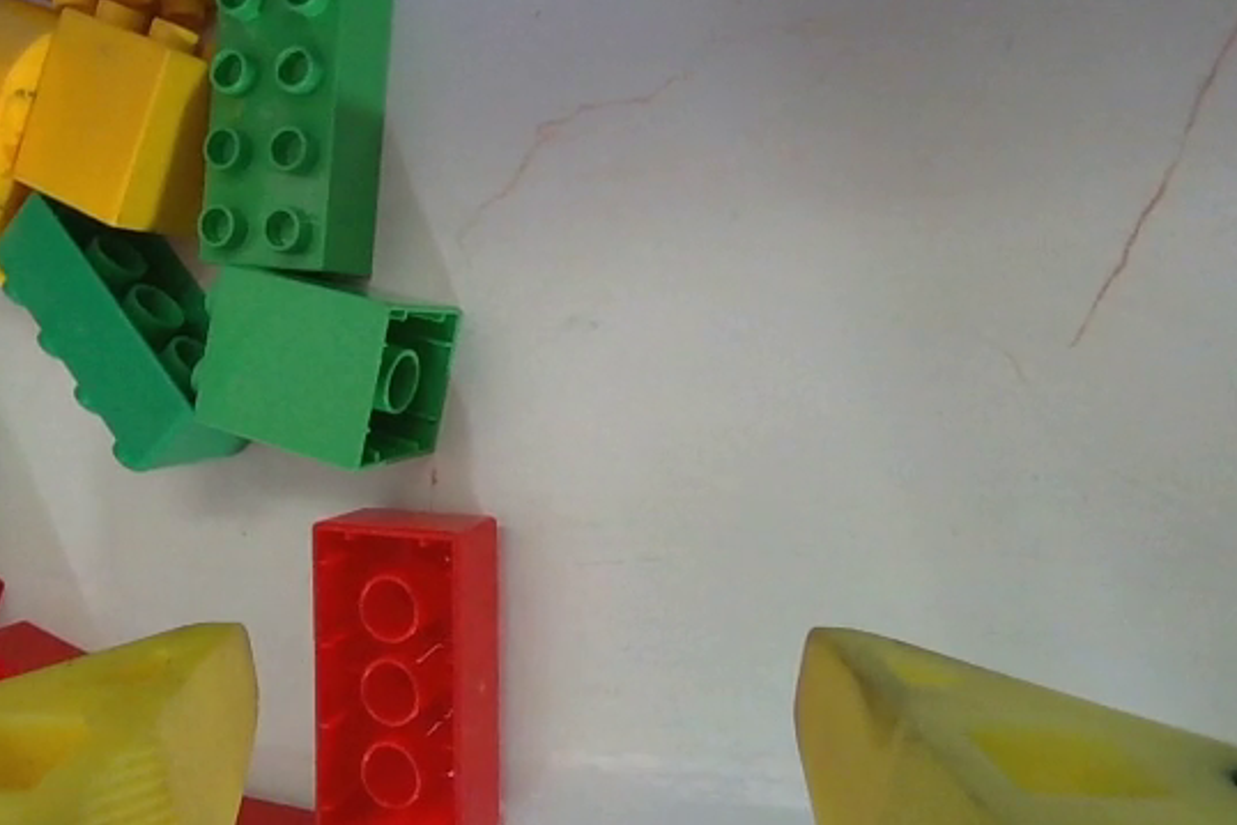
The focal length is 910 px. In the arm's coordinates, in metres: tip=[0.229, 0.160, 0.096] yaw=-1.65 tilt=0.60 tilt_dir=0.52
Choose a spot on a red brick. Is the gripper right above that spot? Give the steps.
Red brick: at (401, 681)
Going straight down, the gripper lands at: (685, 530)
Gap right in the image ≈ -0.051 m
Gap up in the image ≈ -0.029 m
Image right, in the arm's axes = (cos(yaw), sin(yaw)) = (cos(-1.65), sin(-1.65)) = (-0.079, -0.997)
Image up, in the arm's axes = (-sin(yaw), cos(yaw)) = (0.997, -0.079)
Move = gap right × image right + gap up × image up = -0.051 × (-0.079, -0.997) + (-0.029) × (0.997, -0.079) = (-0.025, 0.053) m
Goal = tip + move = (0.229, 0.160) + (-0.025, 0.053) = (0.204, 0.213) m
Distance to move = √((-0.025)² + 0.053²) = 0.059 m
Lined up (within 0.02 m)? 0.059 ≥ 0.02, so no
